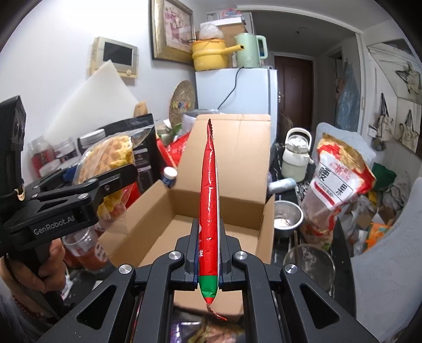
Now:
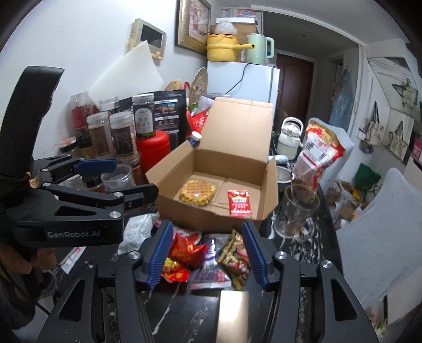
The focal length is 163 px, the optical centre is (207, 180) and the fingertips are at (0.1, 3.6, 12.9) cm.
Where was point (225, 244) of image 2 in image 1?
[194, 331]
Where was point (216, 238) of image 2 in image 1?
[183, 323]
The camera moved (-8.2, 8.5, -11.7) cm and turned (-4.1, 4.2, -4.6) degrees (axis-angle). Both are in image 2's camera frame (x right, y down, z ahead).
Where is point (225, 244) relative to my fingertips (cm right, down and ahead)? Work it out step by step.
Same point in image 1: (194, 331)
Lens distortion: too large to triangulate
Estimated depth: about 28.6 cm
Right of the camera: about 3.3 cm
Down from the camera: about 12.0 cm
From the fingertips = (right, down, depth) - fingertips = (3.3, 12.0, 28.6) - (0.1, 3.6, 12.9) = (3.2, 8.4, 15.7) cm
Would closing now pinch that exact spot? no
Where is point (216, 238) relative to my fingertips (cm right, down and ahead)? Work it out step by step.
Same point in image 1: (183, 323)
Lens distortion: too large to triangulate
Estimated depth: about 29.7 cm
Right of the camera: about 1.7 cm
Down from the camera: about 11.1 cm
From the fingertips = (right, down, depth) - fingertips = (1.7, 11.1, 29.7) - (0.1, 3.6, 12.9) = (1.6, 7.5, 16.8) cm
Would closing now pinch that exact spot? no
